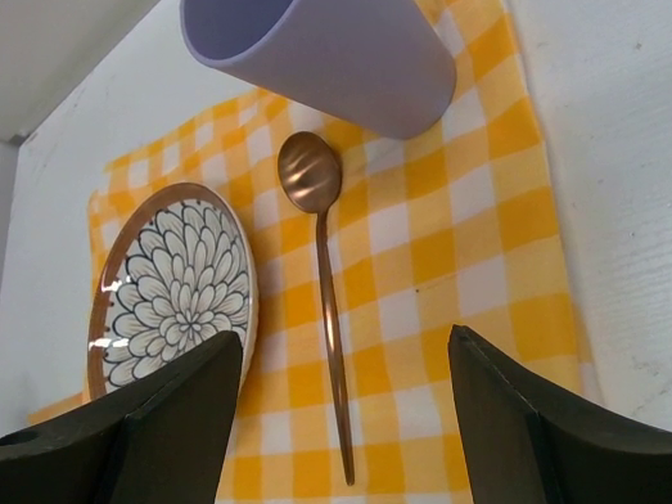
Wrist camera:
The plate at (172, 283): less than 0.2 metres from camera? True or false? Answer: False.
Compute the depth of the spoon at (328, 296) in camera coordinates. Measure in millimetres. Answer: 297 millimetres.
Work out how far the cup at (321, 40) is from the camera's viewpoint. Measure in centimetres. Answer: 20 centimetres.
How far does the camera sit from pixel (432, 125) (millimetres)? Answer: 284 millimetres.
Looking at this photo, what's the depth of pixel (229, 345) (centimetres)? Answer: 14 centimetres.
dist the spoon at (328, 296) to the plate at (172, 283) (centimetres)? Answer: 17 centimetres.
